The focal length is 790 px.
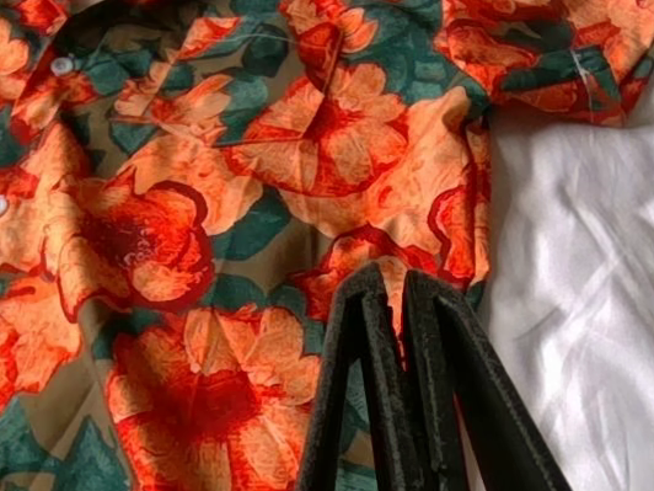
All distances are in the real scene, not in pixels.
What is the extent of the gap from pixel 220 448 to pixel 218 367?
0.126 feet

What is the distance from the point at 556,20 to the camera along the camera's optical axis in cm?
47.7

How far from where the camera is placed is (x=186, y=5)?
1.689 ft

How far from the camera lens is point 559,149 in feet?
1.38

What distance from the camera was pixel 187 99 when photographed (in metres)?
0.47

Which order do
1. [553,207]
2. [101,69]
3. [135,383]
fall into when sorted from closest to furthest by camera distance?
[135,383]
[553,207]
[101,69]

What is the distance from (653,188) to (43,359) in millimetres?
307

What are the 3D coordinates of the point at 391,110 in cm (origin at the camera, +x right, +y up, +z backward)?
(3.5, 7.3, -44.4)

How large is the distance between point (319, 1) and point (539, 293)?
23.7 cm

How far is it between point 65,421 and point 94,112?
18.9 centimetres

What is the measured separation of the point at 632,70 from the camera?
447mm

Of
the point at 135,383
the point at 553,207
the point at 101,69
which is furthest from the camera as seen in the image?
the point at 101,69

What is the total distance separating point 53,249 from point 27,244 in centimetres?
2.5

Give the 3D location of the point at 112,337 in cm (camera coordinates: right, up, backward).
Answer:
(-9.4, -4.1, -34.6)

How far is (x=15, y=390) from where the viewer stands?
1.141ft

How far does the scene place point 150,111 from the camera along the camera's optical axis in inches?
17.95

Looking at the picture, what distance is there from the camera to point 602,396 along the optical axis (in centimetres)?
33.1

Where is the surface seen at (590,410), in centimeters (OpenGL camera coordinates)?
(11.1, -7.0, -32.9)

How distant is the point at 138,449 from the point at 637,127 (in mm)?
305

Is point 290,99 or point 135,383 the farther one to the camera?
point 290,99

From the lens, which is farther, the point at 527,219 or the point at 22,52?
the point at 22,52

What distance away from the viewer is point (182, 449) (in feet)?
1.06

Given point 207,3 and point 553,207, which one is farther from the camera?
point 207,3
